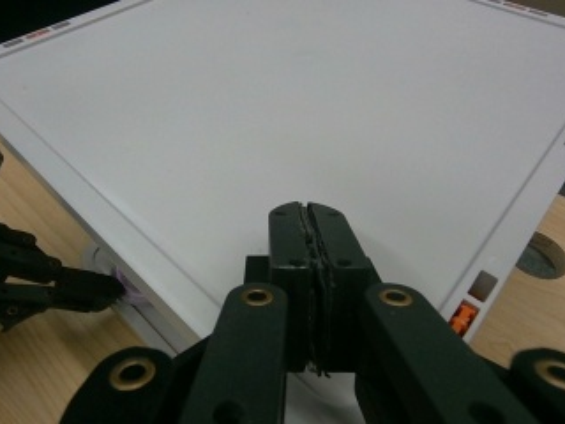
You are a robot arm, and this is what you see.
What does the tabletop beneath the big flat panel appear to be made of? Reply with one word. Wood
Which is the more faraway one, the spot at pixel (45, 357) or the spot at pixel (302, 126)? the spot at pixel (45, 357)
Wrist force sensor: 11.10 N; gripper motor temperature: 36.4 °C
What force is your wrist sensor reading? 11.10 N
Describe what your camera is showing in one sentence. A dark gripper with its jaws closed is held over a large white board lying on a light wood-grain table, with part of another dark robotic device visible at the left edge.
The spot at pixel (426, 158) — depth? 143 millimetres
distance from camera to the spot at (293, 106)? 162 millimetres
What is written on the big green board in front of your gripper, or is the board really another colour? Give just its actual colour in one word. White
